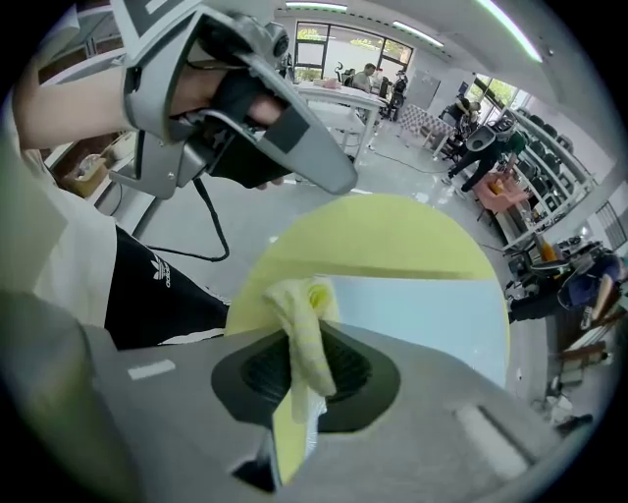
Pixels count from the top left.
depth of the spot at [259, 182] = 12.8 cm
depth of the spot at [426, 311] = 12.8 cm
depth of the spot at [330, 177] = 8.2 cm
